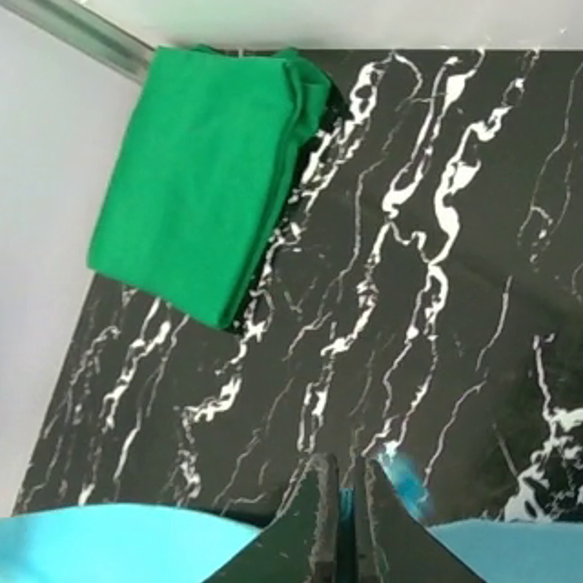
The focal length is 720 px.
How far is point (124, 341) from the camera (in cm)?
62.2
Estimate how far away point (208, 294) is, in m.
0.53
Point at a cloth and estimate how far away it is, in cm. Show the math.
Position in the image: (221, 126)
Endpoints: (149, 291), (251, 57)
Apparent size = √((251 - 149)² + (291 - 57)²) = 255 px
Actual size ≈ 19.7 cm
Distance = focal length × actual size / apparent size = 720 × 19.7 / 255 = 55.6 cm
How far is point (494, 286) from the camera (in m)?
0.39
